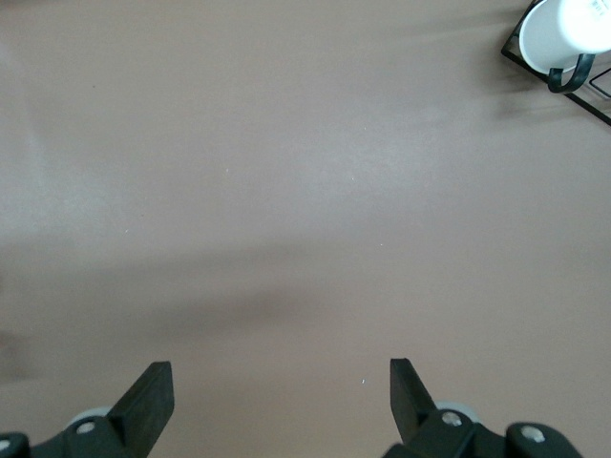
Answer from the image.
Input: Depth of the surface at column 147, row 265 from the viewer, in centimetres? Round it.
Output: About 59 centimetres.
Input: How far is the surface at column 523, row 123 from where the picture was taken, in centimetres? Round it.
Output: About 56 centimetres.
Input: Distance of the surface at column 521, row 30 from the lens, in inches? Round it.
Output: About 20 inches.
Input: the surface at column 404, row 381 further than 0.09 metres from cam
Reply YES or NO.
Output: YES.
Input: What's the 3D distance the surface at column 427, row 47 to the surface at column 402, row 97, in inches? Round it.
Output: About 3 inches.
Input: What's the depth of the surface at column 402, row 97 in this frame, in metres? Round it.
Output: About 0.56 metres.
